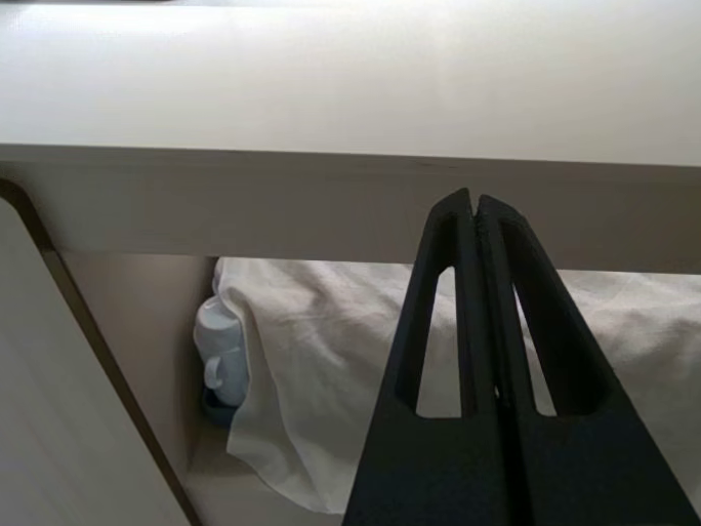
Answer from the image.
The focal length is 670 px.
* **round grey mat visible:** N
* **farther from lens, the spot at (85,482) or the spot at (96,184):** the spot at (85,482)
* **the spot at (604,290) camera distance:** 72.5 centimetres
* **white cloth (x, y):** (683,399)
